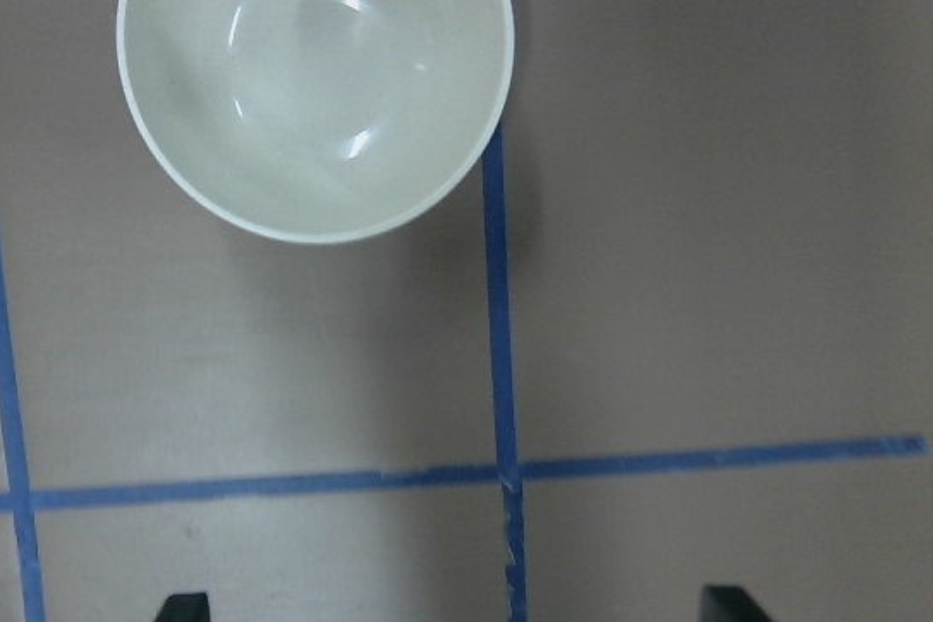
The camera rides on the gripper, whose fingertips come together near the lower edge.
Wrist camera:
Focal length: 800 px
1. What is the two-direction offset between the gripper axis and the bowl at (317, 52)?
It needs 0.047 m to the left and 0.157 m up.
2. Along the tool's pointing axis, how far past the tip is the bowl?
Around 0.229 m to go.
